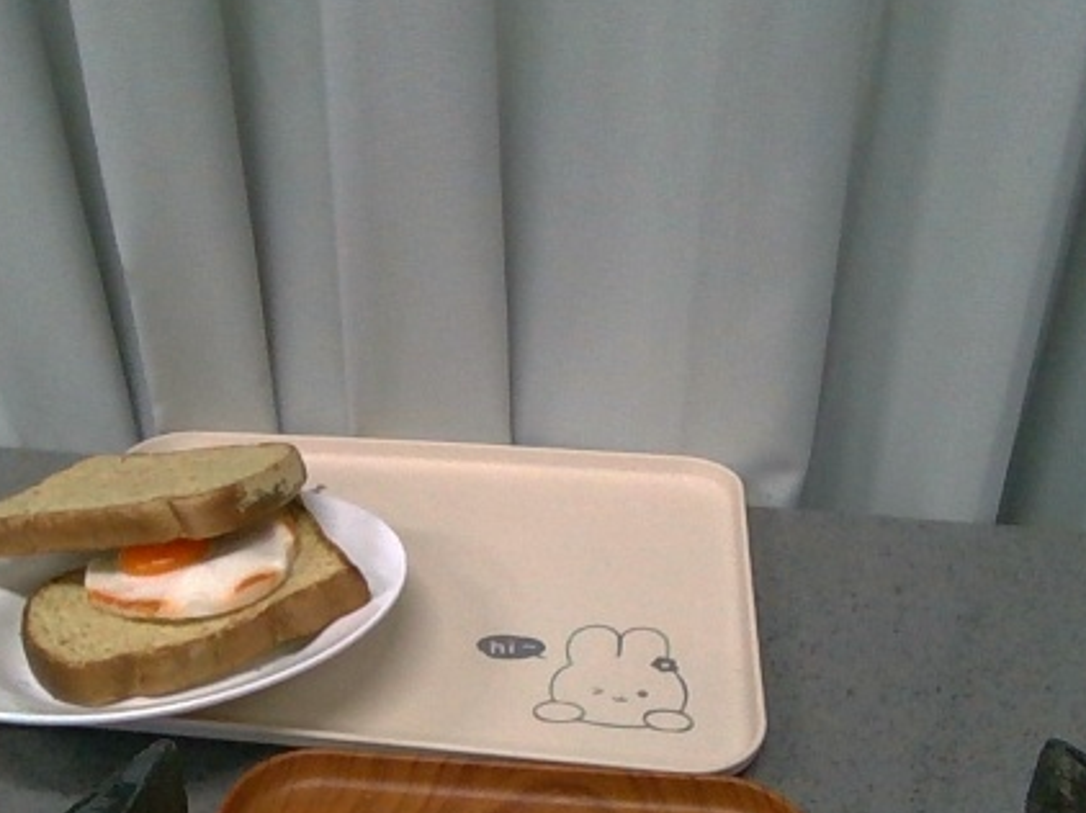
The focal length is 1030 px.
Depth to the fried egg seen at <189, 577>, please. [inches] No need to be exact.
17 inches
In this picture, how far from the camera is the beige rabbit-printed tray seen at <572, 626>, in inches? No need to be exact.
19 inches
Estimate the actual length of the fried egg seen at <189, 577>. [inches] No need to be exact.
3 inches
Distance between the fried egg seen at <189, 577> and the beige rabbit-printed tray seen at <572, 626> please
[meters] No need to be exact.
0.18 meters
